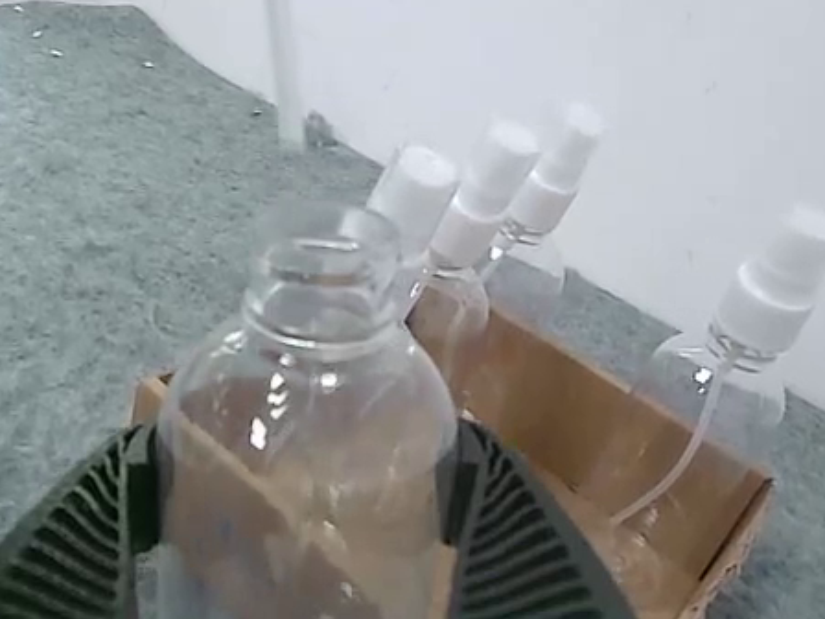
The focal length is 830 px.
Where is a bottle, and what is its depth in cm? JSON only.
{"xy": [308, 424], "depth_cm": 11.5}
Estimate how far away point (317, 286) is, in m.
0.12
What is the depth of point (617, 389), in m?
0.31
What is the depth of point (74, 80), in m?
0.58
